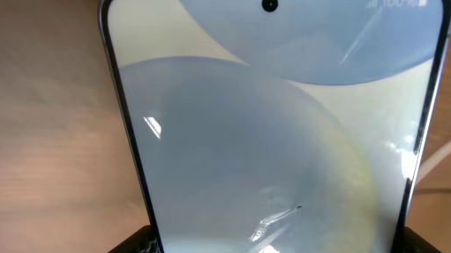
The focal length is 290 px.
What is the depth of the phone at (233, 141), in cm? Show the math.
Actual size ≈ 7.6 cm
Edges: (130, 141), (424, 141)
Apparent size = 424 − 130 = 294 px
Distance = focal length × actual size / apparent size = 290 × 7.6 / 294 = 7.5 cm
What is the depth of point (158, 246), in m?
0.089
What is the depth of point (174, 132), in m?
0.073
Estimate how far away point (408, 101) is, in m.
0.067
